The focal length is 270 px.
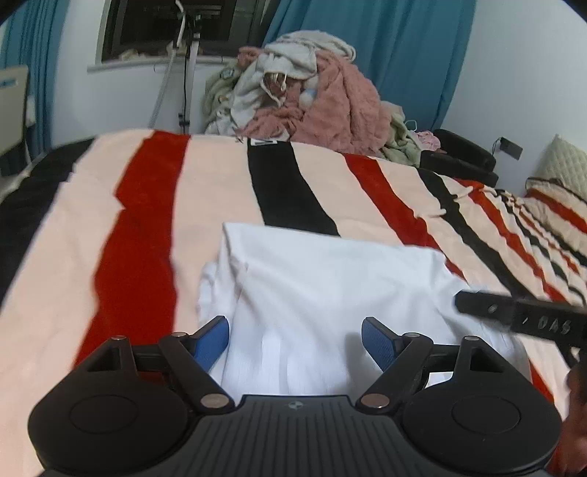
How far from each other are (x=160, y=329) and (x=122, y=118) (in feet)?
5.258

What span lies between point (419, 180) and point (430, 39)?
1634 millimetres

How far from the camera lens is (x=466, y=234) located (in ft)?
1.576

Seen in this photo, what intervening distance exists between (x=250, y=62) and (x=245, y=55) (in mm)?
59

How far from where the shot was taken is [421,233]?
40.4 centimetres

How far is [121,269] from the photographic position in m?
0.201

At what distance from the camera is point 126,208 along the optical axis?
0.870ft

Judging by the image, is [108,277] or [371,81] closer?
[108,277]

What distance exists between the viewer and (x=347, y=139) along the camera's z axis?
105.9 centimetres

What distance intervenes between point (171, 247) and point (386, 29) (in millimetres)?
1862

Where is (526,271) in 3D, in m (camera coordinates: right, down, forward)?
(0.491, 0.034, 0.427)

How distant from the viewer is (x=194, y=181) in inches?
14.11

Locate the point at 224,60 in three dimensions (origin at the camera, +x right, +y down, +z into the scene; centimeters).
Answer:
(-39.1, -106.8, 117.6)

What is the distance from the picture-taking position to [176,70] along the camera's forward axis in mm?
1036

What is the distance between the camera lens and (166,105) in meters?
1.155

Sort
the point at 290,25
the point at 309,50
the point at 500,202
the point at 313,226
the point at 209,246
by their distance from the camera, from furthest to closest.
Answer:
the point at 290,25
the point at 309,50
the point at 500,202
the point at 313,226
the point at 209,246

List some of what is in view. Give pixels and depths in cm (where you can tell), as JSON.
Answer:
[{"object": "pillow", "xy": [561, 173]}, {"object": "striped blanket", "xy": [146, 220], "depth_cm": 26.2}, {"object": "white garment", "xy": [331, 279]}, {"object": "metal stand", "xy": [192, 73], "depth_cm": 96.2}]

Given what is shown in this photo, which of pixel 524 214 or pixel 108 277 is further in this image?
pixel 524 214
